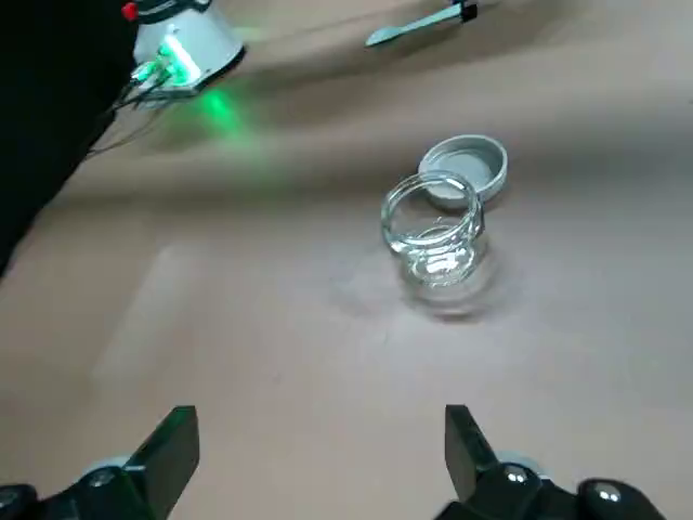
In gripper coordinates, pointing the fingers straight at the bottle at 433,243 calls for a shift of 3.0 in right and 1.9 in up.
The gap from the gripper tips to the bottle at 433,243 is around 8.4 in.
